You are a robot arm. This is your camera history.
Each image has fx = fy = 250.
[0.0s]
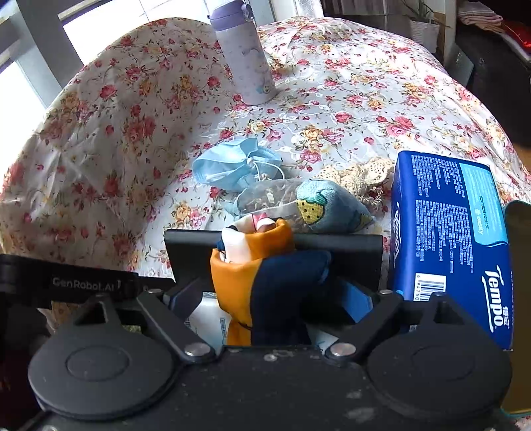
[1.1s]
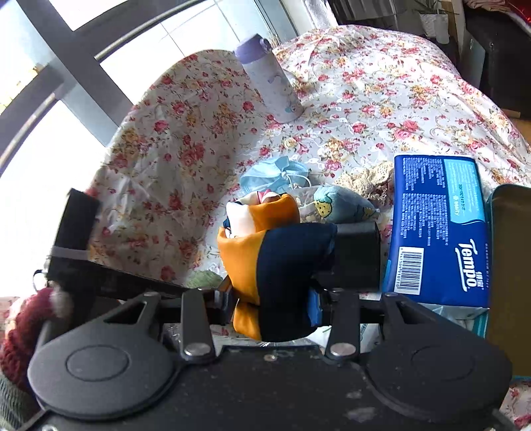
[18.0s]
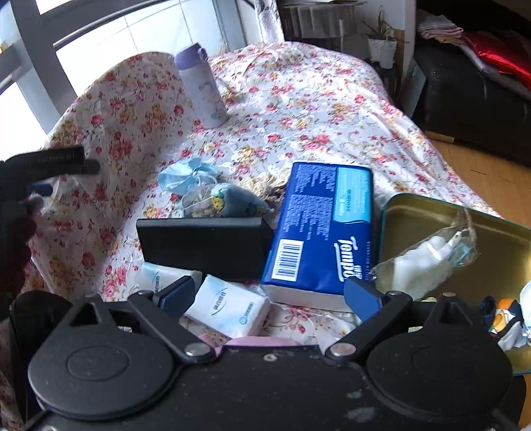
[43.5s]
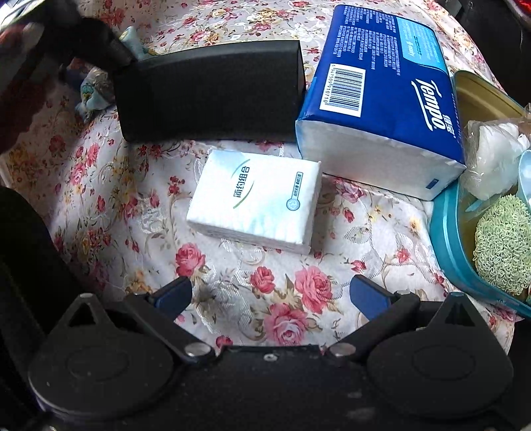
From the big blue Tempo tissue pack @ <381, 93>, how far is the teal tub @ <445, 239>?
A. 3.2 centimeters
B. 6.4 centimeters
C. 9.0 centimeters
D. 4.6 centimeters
C

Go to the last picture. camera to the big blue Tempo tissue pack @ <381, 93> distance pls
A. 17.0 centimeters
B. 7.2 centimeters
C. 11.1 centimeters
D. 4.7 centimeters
C

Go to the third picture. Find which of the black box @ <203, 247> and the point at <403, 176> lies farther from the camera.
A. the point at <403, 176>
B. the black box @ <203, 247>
A

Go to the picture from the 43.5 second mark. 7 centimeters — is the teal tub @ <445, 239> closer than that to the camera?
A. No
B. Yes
A

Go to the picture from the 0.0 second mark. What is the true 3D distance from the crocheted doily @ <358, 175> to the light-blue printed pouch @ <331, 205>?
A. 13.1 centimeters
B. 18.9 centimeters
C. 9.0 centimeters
C

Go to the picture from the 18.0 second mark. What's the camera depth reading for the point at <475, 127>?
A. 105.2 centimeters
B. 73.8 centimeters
B

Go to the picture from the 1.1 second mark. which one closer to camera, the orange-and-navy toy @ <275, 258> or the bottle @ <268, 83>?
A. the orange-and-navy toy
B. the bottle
A

